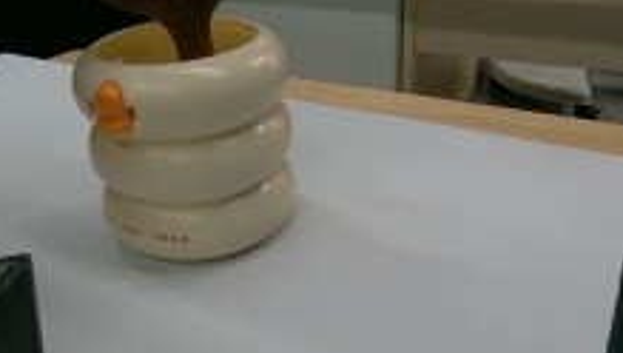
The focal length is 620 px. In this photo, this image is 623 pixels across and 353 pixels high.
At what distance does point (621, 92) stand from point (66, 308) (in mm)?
2079

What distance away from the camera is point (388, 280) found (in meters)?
0.28

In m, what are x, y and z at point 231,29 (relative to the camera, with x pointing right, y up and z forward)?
(-0.040, 0.072, 0.314)

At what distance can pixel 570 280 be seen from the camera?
281 mm

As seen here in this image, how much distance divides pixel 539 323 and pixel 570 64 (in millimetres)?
1286

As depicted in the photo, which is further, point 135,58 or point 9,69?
point 9,69

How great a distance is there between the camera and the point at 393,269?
29.3 cm

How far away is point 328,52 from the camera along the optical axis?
5.460ft

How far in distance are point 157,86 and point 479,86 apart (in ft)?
6.46

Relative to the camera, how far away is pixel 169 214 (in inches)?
11.27

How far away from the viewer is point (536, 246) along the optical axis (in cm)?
30.6

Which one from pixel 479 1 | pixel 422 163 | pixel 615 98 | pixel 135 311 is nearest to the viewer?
pixel 135 311

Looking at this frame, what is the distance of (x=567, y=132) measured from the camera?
1.487ft

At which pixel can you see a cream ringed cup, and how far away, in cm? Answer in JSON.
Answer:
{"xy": [186, 160], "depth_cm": 27.4}

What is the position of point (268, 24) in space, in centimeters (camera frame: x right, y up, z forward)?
(-12.0, 40.9, 172.2)

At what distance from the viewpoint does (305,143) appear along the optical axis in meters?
0.42

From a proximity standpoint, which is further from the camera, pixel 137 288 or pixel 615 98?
pixel 615 98
